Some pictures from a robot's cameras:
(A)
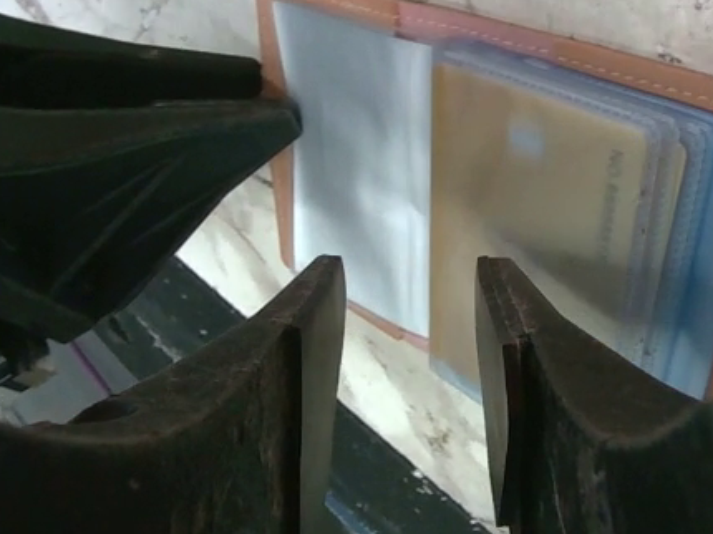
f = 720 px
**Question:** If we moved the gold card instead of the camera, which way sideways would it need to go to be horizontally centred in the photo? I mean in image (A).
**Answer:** Left

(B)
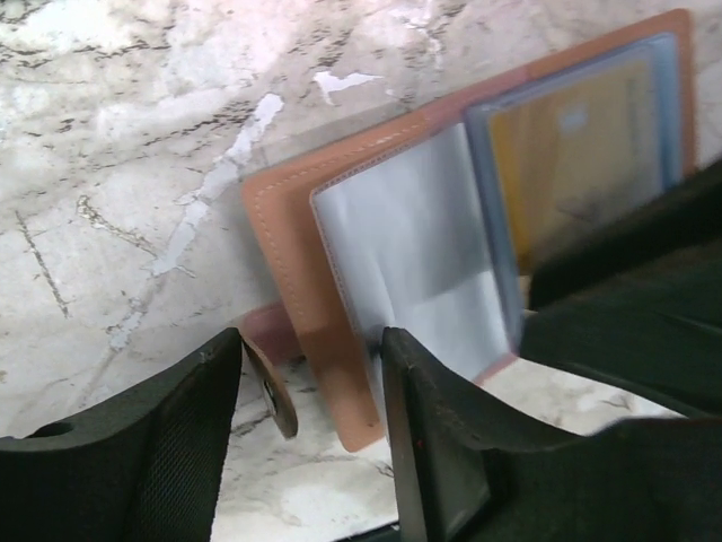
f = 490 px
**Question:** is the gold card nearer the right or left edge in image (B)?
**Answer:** Right

